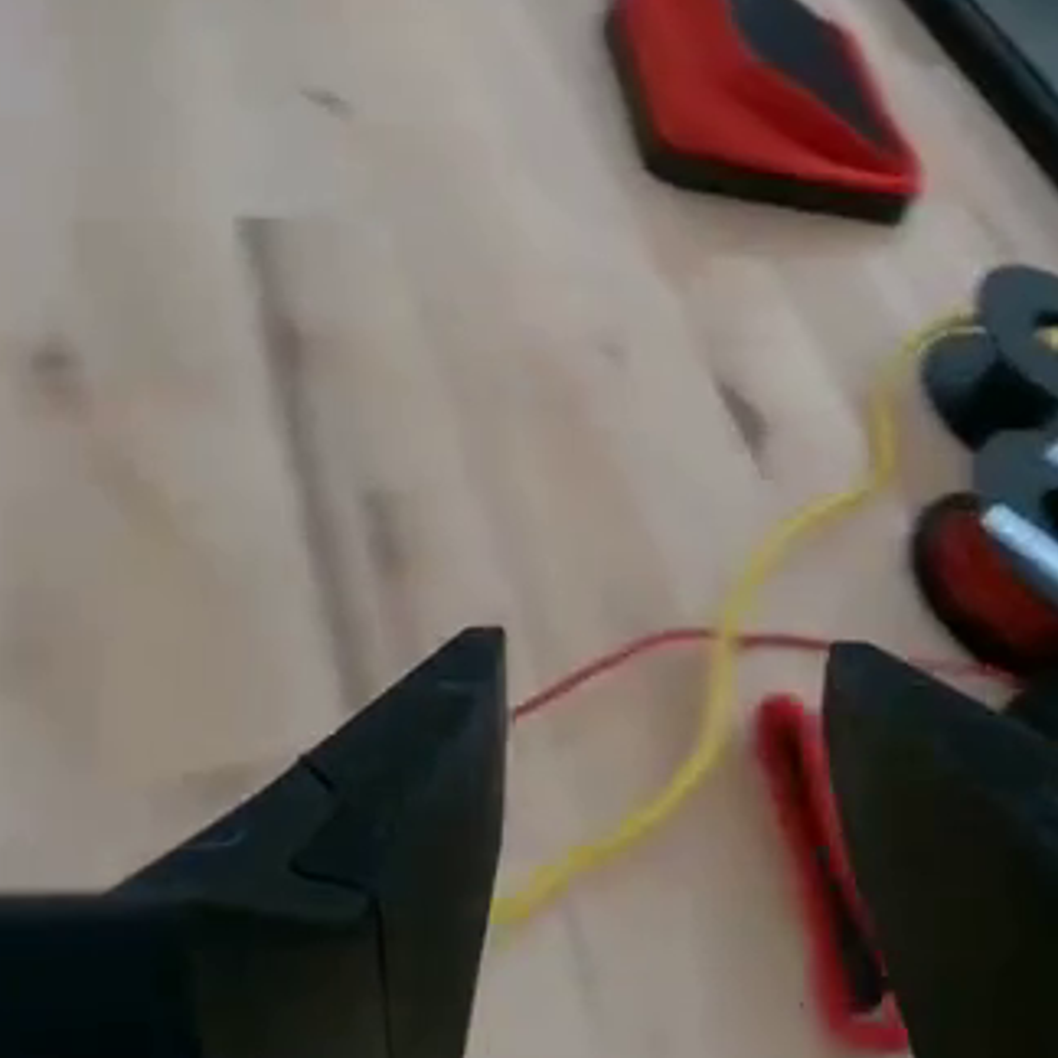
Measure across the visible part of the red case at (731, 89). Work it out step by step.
Actual size ≈ 14.3 cm
Opposite edges: (615, 0), (900, 218)
Apparent size = √((900 − 615)² + (218 − 0)²) = 359 px
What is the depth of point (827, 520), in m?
0.30
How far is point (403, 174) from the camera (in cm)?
34.0
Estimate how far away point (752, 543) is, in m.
0.29
